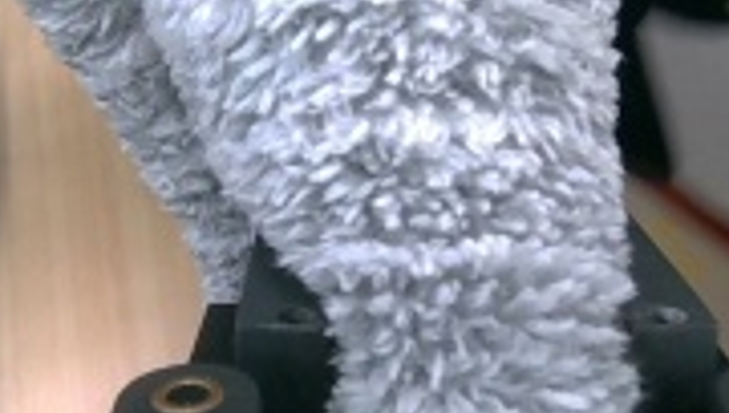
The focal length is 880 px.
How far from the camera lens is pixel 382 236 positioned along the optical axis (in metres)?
0.077

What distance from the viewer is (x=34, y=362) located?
35.1cm

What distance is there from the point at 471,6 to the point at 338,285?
27 millimetres

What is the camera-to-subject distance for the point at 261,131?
0.080 meters

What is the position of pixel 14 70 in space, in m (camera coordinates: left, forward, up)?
(0.171, 0.429, 0.066)

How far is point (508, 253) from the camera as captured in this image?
2.98 inches

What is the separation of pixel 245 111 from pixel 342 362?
0.95 inches

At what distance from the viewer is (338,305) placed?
7.8 centimetres

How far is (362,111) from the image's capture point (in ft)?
0.252

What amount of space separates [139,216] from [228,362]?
30.1 cm

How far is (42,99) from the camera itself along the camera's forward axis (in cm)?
41.5

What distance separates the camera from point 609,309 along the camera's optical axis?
78 mm

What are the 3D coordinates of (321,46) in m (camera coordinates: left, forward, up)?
(0.004, 0.077, 0.014)

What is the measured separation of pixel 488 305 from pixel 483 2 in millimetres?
27

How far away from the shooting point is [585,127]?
8.1cm

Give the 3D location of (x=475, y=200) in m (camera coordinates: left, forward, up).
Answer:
(-0.010, 0.076, 0.001)

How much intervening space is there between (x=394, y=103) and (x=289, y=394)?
0.028 metres

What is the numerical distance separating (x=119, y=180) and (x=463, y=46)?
32.6 centimetres
